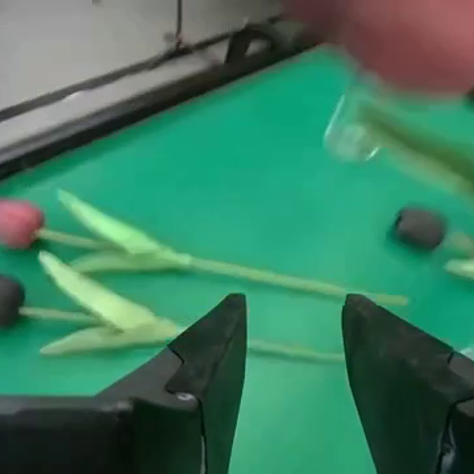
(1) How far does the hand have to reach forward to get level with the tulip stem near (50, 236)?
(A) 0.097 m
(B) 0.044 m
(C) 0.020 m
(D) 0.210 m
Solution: D
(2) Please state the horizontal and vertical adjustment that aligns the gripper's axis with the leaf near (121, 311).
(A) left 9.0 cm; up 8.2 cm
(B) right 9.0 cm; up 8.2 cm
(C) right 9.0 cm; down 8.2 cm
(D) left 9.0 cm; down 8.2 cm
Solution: D
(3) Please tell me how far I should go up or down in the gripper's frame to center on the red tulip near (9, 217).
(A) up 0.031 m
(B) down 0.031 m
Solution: B
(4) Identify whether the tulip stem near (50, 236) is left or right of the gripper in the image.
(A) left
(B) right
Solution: A
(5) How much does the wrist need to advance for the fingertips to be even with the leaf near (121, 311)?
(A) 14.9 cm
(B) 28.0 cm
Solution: A
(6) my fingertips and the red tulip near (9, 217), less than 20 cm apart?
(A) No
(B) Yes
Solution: A
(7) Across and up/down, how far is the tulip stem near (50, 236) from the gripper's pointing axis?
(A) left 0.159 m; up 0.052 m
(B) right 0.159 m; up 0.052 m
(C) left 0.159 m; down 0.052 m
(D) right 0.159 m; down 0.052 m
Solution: C
